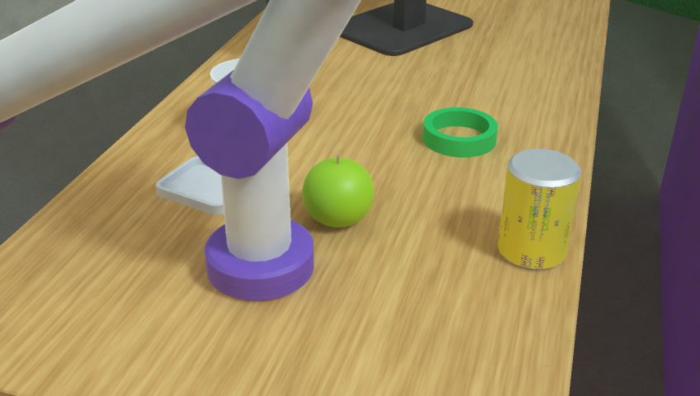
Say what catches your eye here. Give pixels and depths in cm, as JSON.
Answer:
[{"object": "can", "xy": [538, 208], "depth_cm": 84.1}, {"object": "monitor", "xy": [403, 26], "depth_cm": 143.3}]

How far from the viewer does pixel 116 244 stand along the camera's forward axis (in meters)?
0.922

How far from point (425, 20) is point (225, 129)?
816mm

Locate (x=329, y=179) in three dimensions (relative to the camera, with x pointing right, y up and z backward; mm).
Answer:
(-22, 20, -909)

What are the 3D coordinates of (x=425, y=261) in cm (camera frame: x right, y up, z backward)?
(8.1, -6.8, -89.9)

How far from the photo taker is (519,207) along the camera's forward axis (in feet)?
2.795

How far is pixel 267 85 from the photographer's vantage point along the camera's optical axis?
0.724 metres

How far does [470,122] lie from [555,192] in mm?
340

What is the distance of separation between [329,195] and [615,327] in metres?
1.173

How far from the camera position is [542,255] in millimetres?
871

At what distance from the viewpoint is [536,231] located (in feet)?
2.808

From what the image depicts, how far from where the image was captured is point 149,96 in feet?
9.364

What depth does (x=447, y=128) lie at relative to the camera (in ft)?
3.797

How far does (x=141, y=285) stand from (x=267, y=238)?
14.6 centimetres

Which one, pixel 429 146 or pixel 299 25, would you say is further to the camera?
pixel 429 146

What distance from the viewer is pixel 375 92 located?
1.253 m

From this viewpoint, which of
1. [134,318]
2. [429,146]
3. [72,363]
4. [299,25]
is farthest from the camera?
[429,146]

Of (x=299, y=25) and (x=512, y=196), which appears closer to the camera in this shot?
(x=299, y=25)
